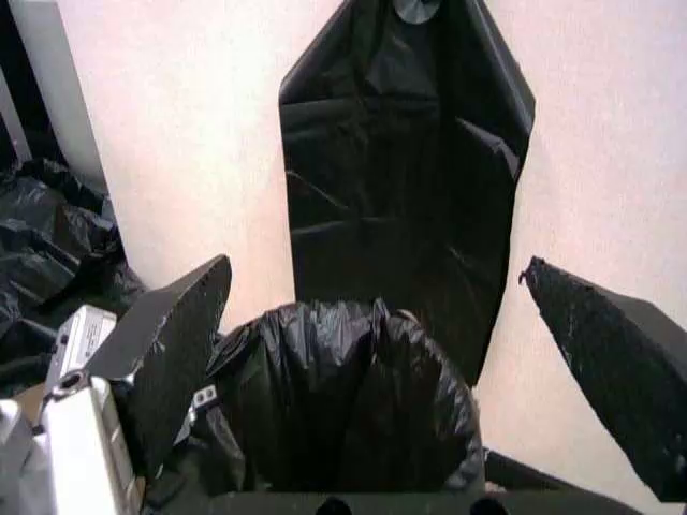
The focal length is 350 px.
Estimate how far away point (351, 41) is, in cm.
37.9
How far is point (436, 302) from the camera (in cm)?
46.8
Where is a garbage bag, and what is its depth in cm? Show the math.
Position in the image: (406, 117)
Endpoints: (285, 159), (512, 198)
Size in pixels = √((512 - 285)² + (198 - 159)²) = 230 px
Actual size ≈ 25.2 cm
Depth = focal length · actual size / size in pixels = 350 · 25.2 / 230 = 38.3 cm
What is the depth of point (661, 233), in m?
0.35
